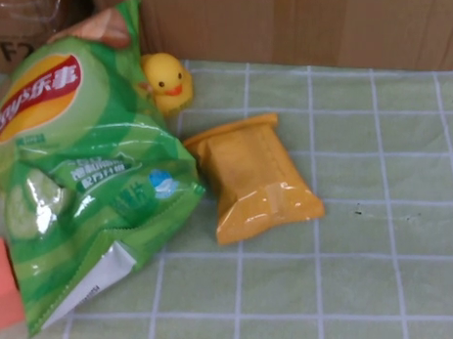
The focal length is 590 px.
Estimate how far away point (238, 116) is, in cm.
43.4
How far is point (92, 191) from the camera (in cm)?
31.5
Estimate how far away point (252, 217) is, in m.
0.364
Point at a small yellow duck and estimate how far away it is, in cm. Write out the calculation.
Pixel: (166, 82)
Endpoints: (159, 52), (179, 108)
Size in pixels = √((179 - 159)² + (108 - 52)²) = 59 px
Physical size ≈ 4.2 cm
Distance from the camera = focal length · physical size / size in pixels = 590 · 4.2 / 59 = 42.0 cm
